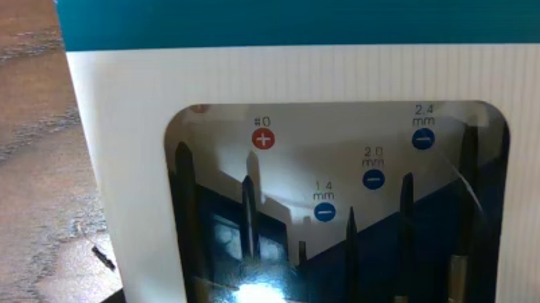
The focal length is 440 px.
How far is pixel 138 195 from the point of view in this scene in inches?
2.63

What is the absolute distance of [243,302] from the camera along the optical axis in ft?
0.24

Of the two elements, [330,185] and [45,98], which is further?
[45,98]

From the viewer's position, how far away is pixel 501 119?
0.189 feet

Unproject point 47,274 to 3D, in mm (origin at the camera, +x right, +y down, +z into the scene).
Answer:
(-47, 26, 101)

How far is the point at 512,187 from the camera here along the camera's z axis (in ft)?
0.20

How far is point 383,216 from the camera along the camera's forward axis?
6.6 cm

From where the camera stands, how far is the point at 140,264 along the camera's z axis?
7.1cm

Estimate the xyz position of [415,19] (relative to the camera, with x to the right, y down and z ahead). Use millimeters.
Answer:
(18, -17, 53)

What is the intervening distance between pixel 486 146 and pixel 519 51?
0.01 metres

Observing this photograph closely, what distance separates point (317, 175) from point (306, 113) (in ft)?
0.03

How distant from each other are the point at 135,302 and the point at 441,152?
0.176 feet

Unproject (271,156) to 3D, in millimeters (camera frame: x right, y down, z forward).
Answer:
(0, 1, 65)

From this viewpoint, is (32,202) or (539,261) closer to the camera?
(539,261)

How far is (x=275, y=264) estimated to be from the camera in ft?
0.23

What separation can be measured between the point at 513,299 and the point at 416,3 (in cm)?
4.9

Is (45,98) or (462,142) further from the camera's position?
(45,98)

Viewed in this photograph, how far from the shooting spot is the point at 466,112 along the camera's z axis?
2.27 inches

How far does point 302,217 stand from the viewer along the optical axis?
68 millimetres

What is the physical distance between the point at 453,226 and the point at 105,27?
0.06m

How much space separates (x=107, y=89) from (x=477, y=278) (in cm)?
6.1
